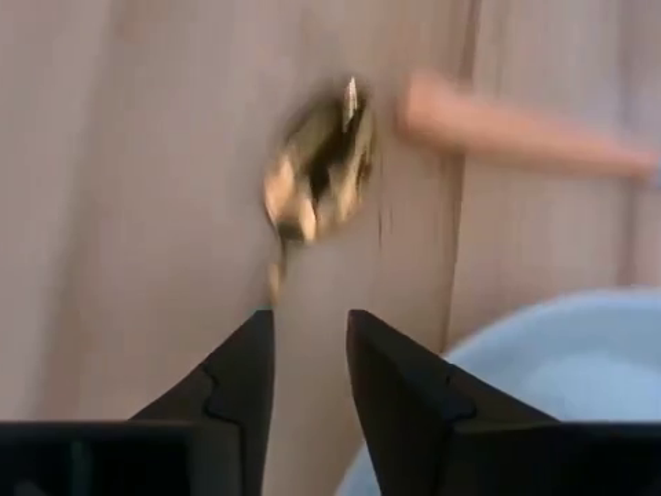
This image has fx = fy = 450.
forward reach from the gripper tips to the gold spoon @ (x=316, y=181): 0.05 m
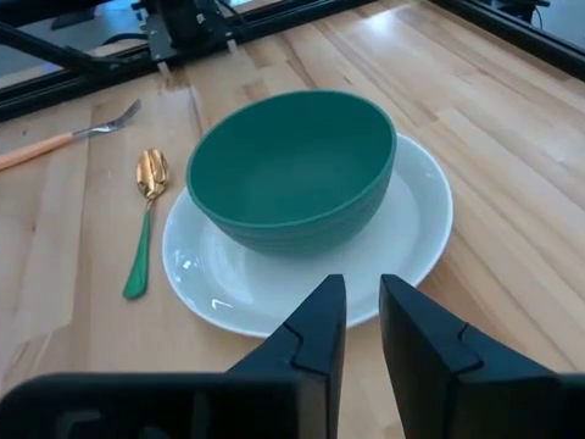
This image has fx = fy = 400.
forward reach from the gripper tips to the plate @ (x=241, y=287): 0.16 m
